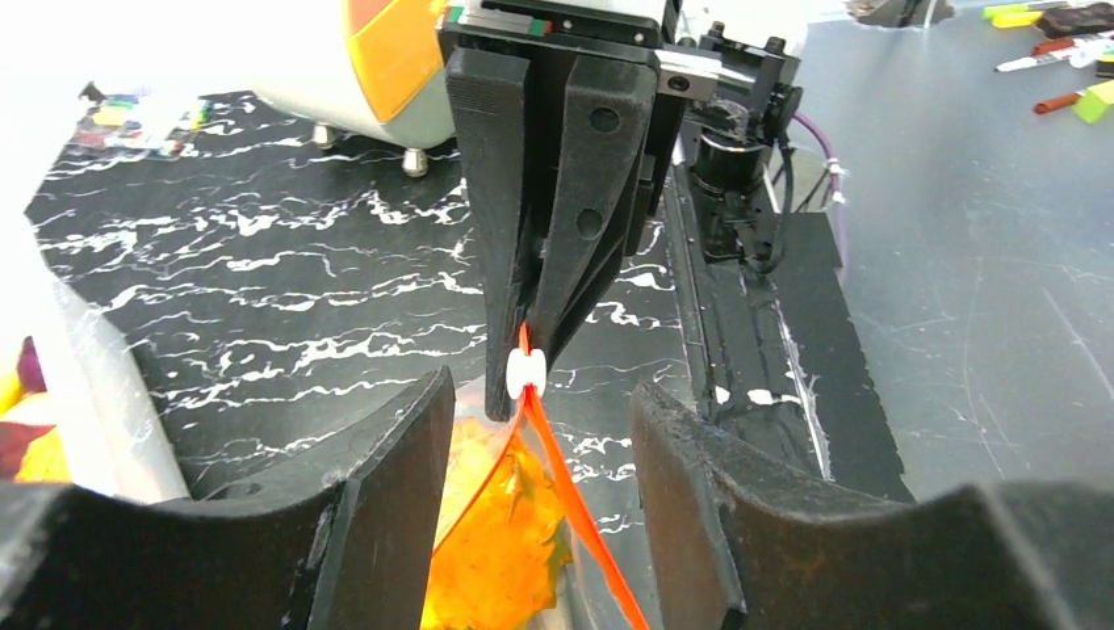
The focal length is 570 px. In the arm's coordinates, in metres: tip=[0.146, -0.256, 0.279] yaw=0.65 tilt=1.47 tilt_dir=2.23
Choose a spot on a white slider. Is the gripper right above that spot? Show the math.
White slider: pixel (523, 364)
Where the gripper would land: (571, 578)
Error right in the picture ≈ -0.007 m
Error up in the picture ≈ 0.023 m
Picture right, in the arm's axes = (cos(yaw), sin(yaw)) = (cos(0.65), sin(0.65)) = (0.796, 0.605)
Picture up, in the arm's axes = (-sin(yaw), cos(yaw)) = (-0.605, 0.796)
Move = error right × picture right + error up × picture up = -0.007 × (0.796, 0.605) + 0.023 × (-0.605, 0.796) = (-0.019, 0.014) m
New position = tip + move = (0.146, -0.256) + (-0.019, 0.014) = (0.127, -0.242) m
Length of the move = √((-0.019)² + 0.014²) = 0.024 m
Lined up (within 0.02 m)? 0.024 ≥ 0.02, so no
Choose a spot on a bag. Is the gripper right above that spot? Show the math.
Bag: pixel (520, 515)
Where the gripper would land: (571, 578)
Error right in the picture ≈ -0.015 m
Error up in the picture ≈ -0.008 m, after correcting for the viewing angle (in raw pixels, the point is above the landing spot)
Picture right, in the arm's axes = (cos(yaw), sin(yaw)) = (cos(0.65), sin(0.65)) = (0.796, 0.605)
Picture up, in the arm's axes = (-sin(yaw), cos(yaw)) = (-0.605, 0.796)
Move = error right × picture right + error up × picture up = -0.015 × (0.796, 0.605) + (-0.008) × (-0.605, 0.796) = (-0.007, -0.015) m
New position = tip + move = (0.146, -0.256) + (-0.007, -0.015) = (0.139, -0.271) m
Length of the move = √((-0.007)² + (-0.015)²) = 0.017 m
Lined up (within 0.02 m)? 0.017 < 0.02, so yes
